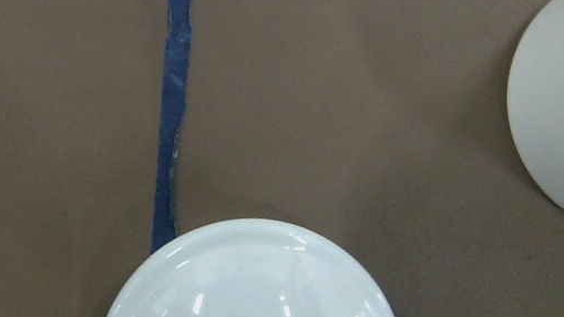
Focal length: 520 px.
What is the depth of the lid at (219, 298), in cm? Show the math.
Real size ≈ 9.2 cm
Endpoints: (115, 298), (385, 298)
Apparent size = 385 - 115 = 270 px
Depth = focal length × real size / apparent size = 520 × 9.2 / 270 = 17.7 cm
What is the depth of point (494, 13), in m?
0.198
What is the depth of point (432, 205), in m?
0.195
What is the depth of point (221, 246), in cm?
17.6
